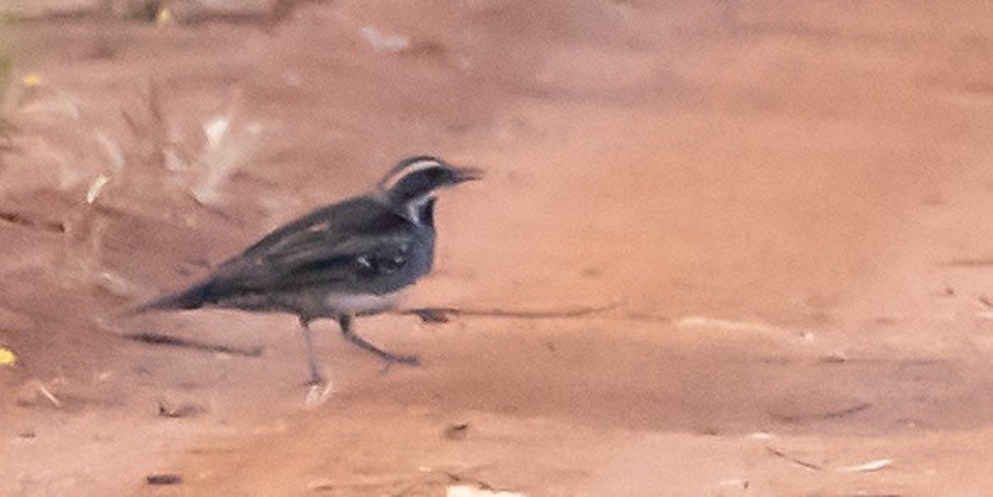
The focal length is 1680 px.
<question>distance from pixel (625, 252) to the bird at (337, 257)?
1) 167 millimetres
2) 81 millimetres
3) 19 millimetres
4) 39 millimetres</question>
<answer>1</answer>
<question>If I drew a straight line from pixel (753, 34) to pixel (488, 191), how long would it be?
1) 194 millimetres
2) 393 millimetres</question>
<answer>1</answer>
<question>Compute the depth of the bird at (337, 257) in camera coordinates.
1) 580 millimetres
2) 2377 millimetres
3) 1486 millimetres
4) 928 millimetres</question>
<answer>4</answer>
